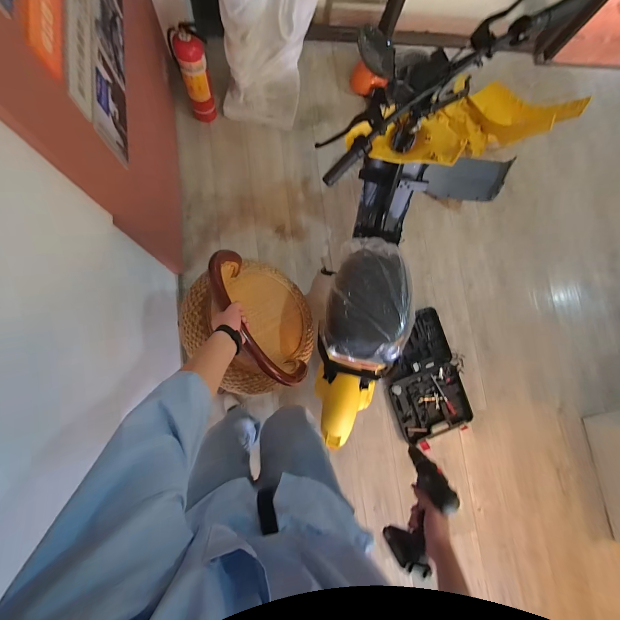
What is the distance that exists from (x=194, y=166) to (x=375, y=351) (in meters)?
1.370

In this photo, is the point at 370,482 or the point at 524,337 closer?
the point at 370,482

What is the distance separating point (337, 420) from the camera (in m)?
1.185

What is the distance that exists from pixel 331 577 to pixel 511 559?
1900 mm

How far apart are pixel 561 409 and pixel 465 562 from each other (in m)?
1.043

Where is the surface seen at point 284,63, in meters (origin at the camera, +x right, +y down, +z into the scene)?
(-0.136, -1.301, 1.504)

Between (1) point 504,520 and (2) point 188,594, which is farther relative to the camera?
(1) point 504,520

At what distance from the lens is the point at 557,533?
5.212ft

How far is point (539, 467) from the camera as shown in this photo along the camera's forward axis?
62.86 inches

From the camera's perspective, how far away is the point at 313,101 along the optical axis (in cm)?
170.5

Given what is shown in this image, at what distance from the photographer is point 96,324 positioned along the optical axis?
2.217ft

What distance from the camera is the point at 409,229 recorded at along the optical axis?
1.715m

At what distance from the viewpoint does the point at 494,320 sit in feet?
5.735

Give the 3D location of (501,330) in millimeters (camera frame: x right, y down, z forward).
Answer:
(1182, 129, 1756)

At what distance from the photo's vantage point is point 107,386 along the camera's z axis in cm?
71.1

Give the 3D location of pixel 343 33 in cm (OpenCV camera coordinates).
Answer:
(21.0, -171.2, 176.5)

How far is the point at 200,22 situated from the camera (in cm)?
160.5

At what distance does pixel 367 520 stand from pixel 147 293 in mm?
1462

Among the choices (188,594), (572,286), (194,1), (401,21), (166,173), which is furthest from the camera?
(572,286)

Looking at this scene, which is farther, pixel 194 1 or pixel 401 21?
pixel 401 21

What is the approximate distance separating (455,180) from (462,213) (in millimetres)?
234

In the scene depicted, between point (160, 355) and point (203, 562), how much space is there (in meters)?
1.000

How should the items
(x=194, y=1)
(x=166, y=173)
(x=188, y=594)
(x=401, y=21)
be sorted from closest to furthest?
(x=188, y=594) < (x=166, y=173) < (x=194, y=1) < (x=401, y=21)
